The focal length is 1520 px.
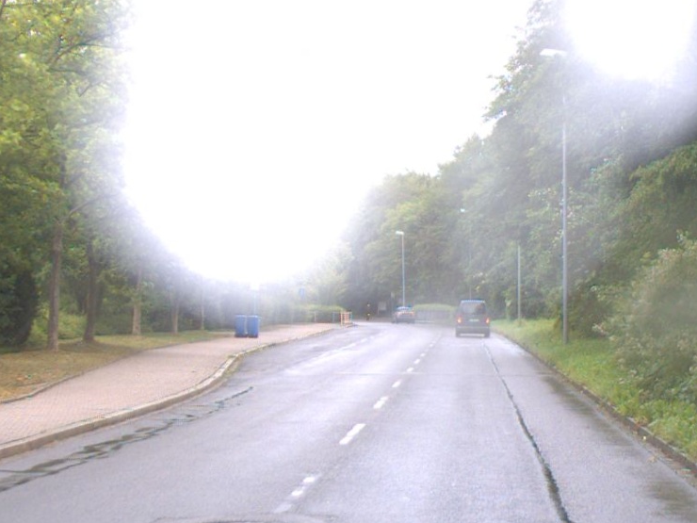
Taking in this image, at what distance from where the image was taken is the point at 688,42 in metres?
36.6

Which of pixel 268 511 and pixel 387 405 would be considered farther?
pixel 387 405

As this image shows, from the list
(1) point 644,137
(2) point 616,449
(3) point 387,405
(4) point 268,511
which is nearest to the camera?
(4) point 268,511

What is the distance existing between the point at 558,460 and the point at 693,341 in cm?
558

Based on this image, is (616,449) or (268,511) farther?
(616,449)

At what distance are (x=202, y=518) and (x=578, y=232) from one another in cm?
3750

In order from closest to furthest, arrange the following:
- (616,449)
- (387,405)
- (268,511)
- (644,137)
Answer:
(268,511), (616,449), (387,405), (644,137)

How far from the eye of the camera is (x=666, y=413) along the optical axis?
1847 centimetres

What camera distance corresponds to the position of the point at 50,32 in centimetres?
3235

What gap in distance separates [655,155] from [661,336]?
20328mm

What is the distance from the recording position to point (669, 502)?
11.7 m

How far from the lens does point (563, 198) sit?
4826 centimetres

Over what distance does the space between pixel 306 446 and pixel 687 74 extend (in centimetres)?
2593

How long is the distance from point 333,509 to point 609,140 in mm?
32814

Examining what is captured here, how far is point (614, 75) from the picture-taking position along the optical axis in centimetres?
4244

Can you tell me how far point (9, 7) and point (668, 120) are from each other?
17.2 m

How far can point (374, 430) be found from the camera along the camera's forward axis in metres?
18.5

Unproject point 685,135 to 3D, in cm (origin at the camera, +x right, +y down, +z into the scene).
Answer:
(861, -308, 3836)

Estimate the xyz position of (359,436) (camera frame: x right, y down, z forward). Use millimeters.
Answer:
(127, 1916, 17539)

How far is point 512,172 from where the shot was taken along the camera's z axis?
5582 cm

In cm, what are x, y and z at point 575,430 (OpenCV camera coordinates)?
(282, 199, 1866)

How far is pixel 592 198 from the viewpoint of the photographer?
158ft
